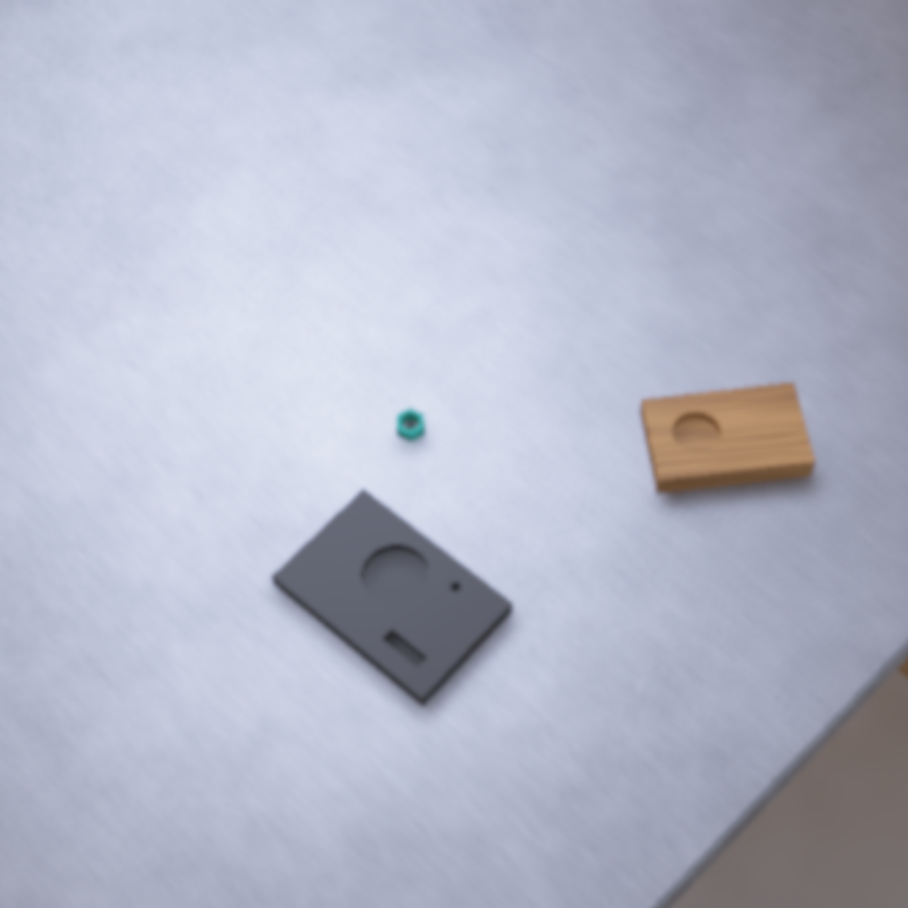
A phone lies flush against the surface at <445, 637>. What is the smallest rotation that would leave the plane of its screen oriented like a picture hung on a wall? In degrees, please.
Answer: 90
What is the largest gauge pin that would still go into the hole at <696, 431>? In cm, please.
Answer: 2.2
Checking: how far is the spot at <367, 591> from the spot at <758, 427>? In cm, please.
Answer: 18.7
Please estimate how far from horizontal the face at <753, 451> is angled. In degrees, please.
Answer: 0
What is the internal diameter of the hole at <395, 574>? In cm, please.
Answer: 2.8
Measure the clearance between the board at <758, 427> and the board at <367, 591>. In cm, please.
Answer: 8.5
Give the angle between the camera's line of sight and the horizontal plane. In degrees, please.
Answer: 58
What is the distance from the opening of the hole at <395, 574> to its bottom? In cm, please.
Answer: 0.5
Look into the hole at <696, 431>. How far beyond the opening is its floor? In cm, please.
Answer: 0.6
